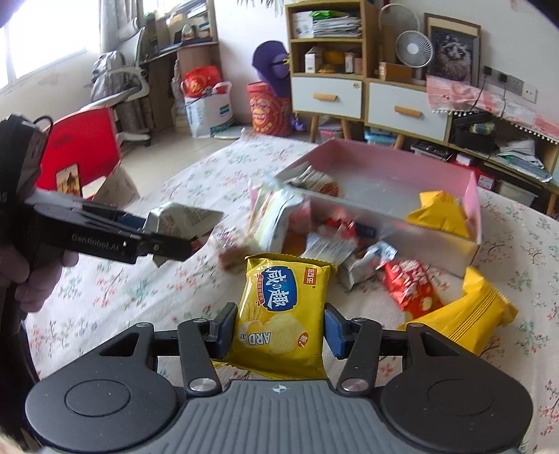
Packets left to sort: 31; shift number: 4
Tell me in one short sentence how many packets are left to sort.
There are 31 packets left to sort.

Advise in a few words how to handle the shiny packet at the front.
Grip gently, avoid crushing it

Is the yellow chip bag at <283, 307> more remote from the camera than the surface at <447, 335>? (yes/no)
no

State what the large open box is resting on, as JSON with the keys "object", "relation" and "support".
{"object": "large open box", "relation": "on", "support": "table"}

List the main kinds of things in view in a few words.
Shiny packets, a large box, a fan, shelves, black grippers

